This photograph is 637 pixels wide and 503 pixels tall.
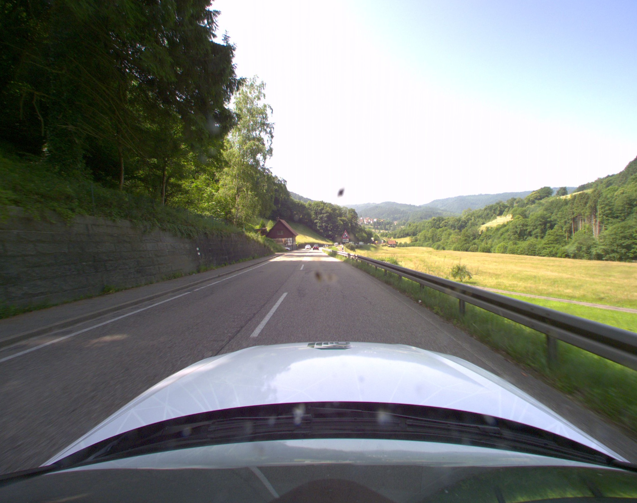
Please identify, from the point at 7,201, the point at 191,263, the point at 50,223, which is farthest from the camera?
the point at 191,263

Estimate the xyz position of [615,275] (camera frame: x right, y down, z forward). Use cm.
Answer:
(7604, 607, 6510)

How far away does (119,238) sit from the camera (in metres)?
9.14

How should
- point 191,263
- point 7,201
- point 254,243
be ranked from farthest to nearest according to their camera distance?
point 254,243 → point 191,263 → point 7,201

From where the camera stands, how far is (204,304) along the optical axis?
6920 mm

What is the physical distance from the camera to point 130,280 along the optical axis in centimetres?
923

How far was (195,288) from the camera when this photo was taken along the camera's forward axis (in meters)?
9.64

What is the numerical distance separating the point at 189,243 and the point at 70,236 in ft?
21.4

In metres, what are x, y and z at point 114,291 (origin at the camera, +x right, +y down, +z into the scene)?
(-6.28, 1.22, 8.28)

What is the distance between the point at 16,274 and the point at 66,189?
9.33 feet

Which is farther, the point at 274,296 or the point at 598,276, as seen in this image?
the point at 598,276

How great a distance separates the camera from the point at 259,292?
8557mm

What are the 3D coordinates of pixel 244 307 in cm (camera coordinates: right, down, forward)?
(-181, 135, 650)

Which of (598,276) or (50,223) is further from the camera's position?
(598,276)

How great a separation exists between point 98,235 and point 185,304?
4.06 m

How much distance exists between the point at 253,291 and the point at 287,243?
6217 cm

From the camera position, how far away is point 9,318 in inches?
218

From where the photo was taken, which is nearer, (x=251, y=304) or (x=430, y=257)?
(x=251, y=304)

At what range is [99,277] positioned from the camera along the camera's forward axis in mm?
8022

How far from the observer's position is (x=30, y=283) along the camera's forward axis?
6.23 m

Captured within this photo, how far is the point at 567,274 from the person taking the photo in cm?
6798

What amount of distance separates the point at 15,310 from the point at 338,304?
6859 millimetres

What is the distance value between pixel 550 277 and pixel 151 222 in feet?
262
